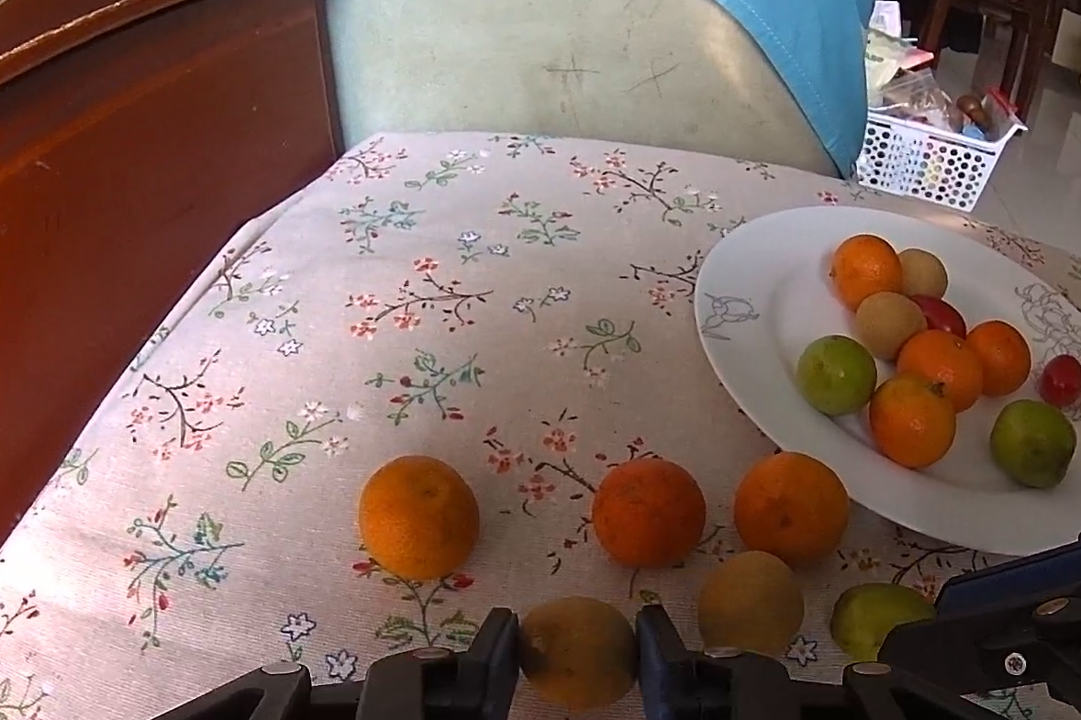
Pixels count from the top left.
Operator: Set the gripper width for the orange at (416,505): how wide is it? Report lengths in millimetres.
Robot: 35 mm
Operator: How far apart are the white plate at (763,303) and the white basket at (905,158) in real space, point to point? Report lengths in millimetres.
Robot: 1099 mm
Operator: Could you work out the distance between the floral cloth at (487,303) and the orange at (416,505)? Report lengths in millimetres.
Robot: 128 mm
